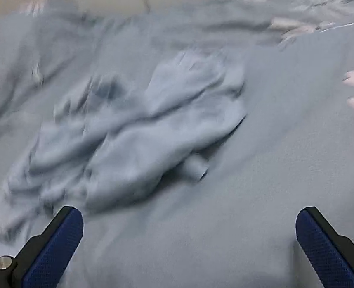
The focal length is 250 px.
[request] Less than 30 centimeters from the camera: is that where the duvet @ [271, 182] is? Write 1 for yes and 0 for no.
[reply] 1
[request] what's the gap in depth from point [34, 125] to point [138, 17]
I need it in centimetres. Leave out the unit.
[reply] 64.6
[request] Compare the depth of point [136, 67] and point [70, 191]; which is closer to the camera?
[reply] point [70, 191]
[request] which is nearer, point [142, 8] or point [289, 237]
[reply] point [289, 237]
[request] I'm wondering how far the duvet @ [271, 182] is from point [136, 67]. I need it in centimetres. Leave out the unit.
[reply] 41.2
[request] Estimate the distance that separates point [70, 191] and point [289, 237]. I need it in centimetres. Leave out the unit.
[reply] 16.4
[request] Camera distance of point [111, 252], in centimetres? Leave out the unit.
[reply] 14.6
